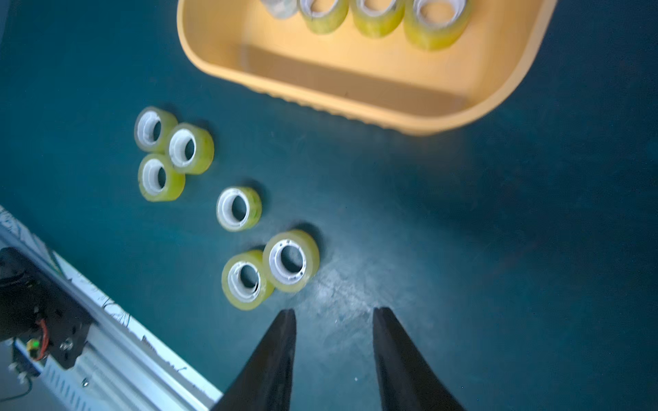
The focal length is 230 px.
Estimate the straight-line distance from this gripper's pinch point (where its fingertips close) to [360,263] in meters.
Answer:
0.116

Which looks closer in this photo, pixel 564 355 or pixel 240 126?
pixel 564 355

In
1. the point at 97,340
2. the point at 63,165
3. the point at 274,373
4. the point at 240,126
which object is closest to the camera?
the point at 274,373

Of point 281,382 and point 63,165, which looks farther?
point 63,165

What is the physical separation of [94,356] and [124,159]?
0.236 m

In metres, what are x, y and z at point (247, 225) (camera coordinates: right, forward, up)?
(-0.078, 0.227, -0.023)

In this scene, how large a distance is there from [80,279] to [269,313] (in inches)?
10.91

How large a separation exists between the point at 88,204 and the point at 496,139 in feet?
1.524

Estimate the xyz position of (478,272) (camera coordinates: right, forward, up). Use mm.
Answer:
(120, 183, -54)

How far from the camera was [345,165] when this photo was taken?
0.213 meters

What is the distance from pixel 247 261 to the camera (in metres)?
0.219

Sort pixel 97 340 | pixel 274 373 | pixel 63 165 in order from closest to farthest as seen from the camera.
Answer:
1. pixel 274 373
2. pixel 97 340
3. pixel 63 165

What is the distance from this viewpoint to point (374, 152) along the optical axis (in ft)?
0.677

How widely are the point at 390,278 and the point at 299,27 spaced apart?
238mm

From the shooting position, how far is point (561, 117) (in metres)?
0.171

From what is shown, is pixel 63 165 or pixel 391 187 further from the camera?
pixel 63 165

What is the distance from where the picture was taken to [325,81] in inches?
8.58

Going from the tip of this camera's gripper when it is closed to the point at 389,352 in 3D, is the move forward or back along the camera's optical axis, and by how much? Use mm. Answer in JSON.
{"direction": "back", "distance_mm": 21}

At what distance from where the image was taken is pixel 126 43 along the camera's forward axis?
0.958 feet

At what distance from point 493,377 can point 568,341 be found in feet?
0.188

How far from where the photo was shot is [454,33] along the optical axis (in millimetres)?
180

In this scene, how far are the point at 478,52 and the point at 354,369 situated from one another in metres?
0.269

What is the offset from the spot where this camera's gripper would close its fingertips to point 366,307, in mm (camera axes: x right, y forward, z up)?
(35, 109, -38)

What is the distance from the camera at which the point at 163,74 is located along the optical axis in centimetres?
27.4

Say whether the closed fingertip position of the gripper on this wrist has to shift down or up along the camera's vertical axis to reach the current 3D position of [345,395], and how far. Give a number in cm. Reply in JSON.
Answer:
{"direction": "down", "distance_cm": 11.3}

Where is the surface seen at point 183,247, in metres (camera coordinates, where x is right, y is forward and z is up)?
(-0.162, 0.259, -0.050)

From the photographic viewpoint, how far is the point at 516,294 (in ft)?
0.576
